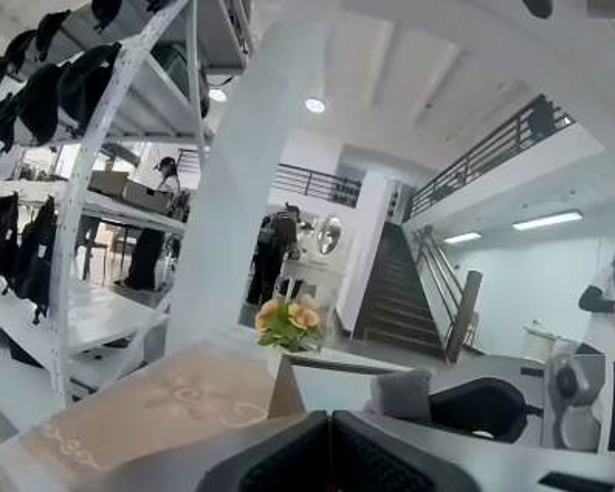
I want to know how far the surface at [507, 305] is from the camera.
(1) 290 centimetres (2) 517 centimetres
-> 1
Which one is farther, camera-wise: the surface at [440, 161] or the surface at [140, 452]?
(1) the surface at [140, 452] (2) the surface at [440, 161]
-> 2
how about the surface at [340, 367], is it farther than 70 centimetres from the camera
(1) Yes (2) No
-> 2
Estimate how far from the lens the surface at [247, 457] is.
(1) 10 centimetres (2) 5 centimetres (3) 3 centimetres (4) 2 centimetres
-> 2
In this image, is the surface at [395, 121] over 300 centimetres away from the camera?
(1) Yes (2) No
-> 1
Tell me how far it is between the surface at [140, 452] and the surface at [247, 457].
(1) 63 centimetres (2) 21 centimetres (3) 36 centimetres
-> 2
